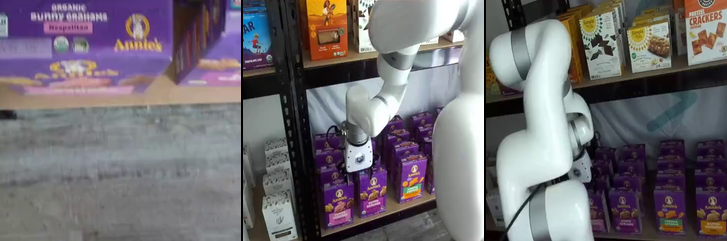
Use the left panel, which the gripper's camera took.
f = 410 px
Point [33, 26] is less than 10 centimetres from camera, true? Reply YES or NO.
NO.

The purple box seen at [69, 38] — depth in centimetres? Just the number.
26.8

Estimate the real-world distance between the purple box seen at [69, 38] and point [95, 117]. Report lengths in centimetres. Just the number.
27.5

